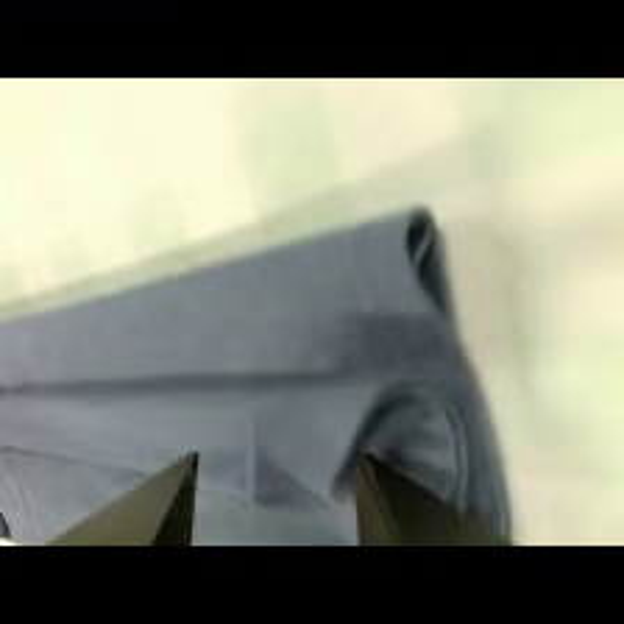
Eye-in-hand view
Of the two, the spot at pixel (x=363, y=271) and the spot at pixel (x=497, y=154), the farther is the spot at pixel (x=363, y=271).
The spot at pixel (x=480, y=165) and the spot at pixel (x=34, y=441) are 32.4 cm apart.
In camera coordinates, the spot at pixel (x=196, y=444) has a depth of 27.9 cm.
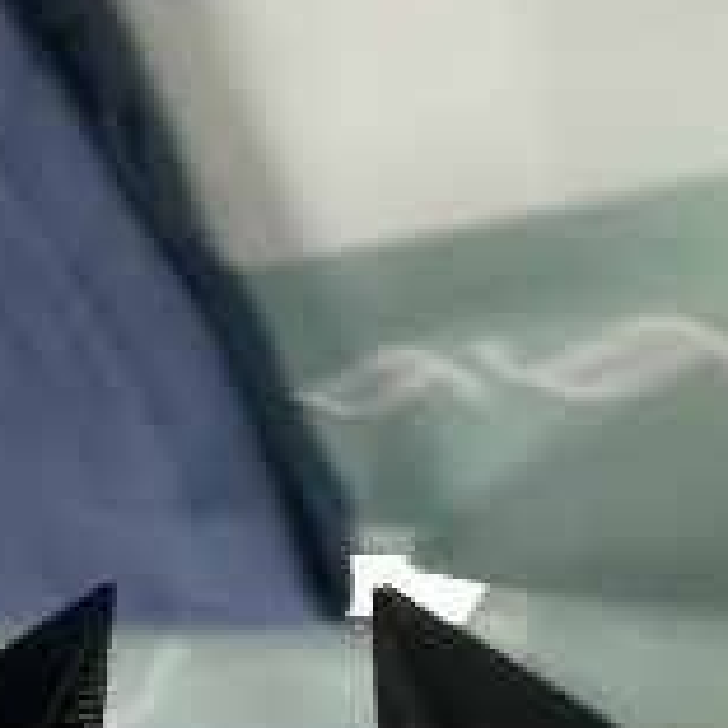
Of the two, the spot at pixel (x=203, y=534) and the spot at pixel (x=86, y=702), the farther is the spot at pixel (x=203, y=534).
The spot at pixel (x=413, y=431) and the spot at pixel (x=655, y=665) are 4.8 cm apart.
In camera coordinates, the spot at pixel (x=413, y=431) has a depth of 16.1 cm.
